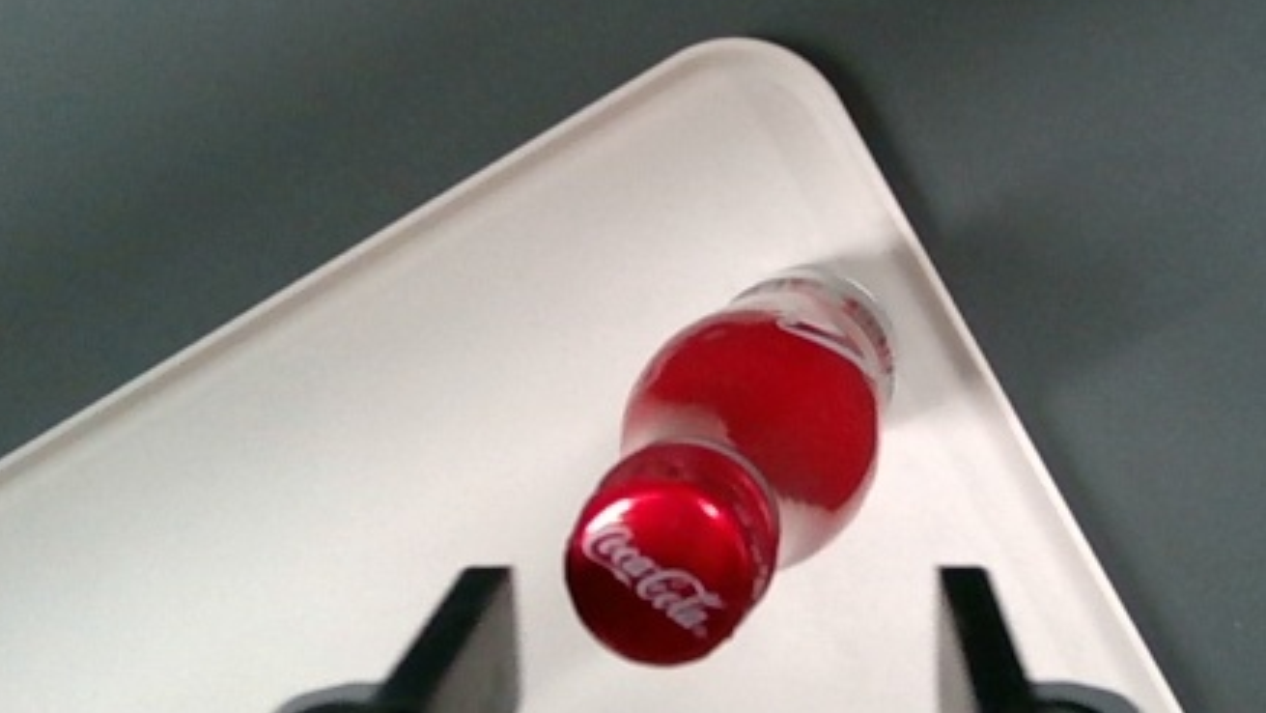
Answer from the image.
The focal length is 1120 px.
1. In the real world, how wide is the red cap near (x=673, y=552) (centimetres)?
roughly 3.2 centimetres
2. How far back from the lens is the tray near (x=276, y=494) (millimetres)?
roughly 346 millimetres
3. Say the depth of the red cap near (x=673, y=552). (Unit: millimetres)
roughly 158 millimetres
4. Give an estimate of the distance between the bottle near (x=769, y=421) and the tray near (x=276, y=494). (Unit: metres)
roughly 0.211 metres
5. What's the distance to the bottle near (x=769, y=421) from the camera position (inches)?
roughly 8.3 inches
